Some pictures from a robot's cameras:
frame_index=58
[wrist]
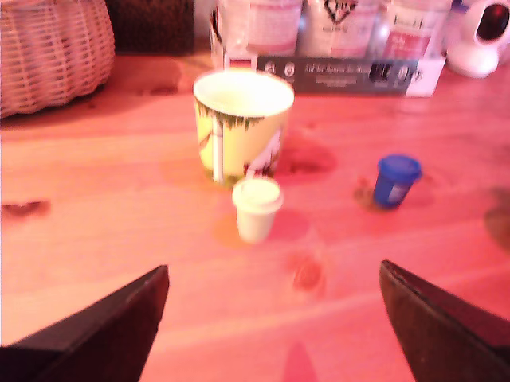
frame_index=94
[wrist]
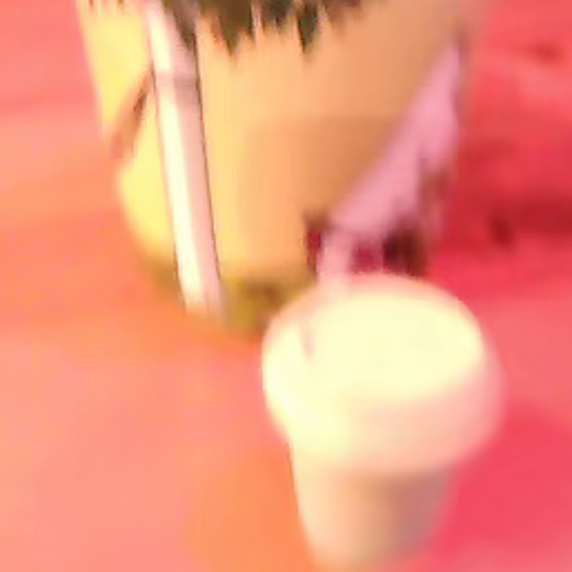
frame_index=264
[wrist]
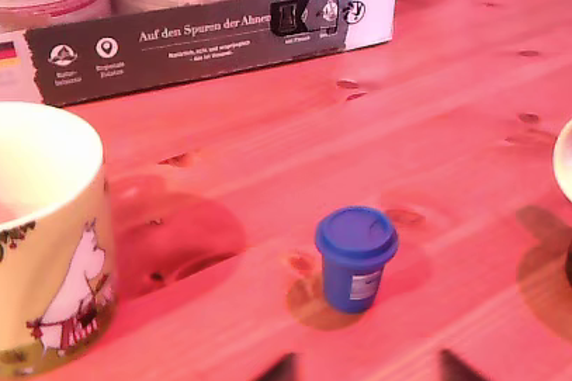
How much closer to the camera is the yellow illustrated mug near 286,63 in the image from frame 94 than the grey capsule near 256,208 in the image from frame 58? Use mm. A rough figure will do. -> 80 millimetres
